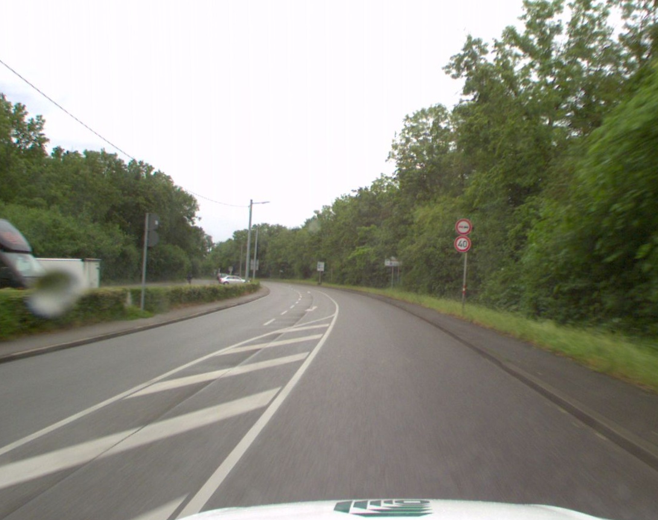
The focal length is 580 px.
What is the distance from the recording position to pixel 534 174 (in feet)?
83.7

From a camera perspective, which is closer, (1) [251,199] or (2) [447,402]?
(2) [447,402]

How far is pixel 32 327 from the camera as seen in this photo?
15.1 metres

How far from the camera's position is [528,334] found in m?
13.0

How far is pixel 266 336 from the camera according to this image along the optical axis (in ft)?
52.7

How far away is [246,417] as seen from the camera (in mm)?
6613

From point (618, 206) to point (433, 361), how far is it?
187 inches

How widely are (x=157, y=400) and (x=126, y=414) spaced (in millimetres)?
809

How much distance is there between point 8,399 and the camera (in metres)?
7.81

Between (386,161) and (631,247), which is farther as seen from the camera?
(386,161)

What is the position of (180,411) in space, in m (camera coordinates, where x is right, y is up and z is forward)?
(-1.71, -1.77, 7.01)

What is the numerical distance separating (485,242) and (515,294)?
4052 millimetres

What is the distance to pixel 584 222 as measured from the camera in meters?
12.4

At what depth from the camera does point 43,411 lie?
7.06 metres

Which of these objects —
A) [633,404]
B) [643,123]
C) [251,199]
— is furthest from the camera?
[251,199]

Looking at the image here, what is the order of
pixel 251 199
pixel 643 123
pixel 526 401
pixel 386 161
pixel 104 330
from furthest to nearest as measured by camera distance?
1. pixel 251 199
2. pixel 386 161
3. pixel 104 330
4. pixel 643 123
5. pixel 526 401

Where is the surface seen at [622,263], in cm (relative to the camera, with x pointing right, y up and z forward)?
(673, -10, 1285)

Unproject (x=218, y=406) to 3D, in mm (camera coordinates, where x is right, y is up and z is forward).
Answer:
(-1303, -1770, 7199)

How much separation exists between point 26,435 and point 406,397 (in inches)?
167

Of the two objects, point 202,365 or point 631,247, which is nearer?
point 202,365

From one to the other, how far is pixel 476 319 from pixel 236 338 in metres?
7.85

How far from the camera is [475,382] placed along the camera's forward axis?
27.7 ft

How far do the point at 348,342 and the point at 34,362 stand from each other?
654cm
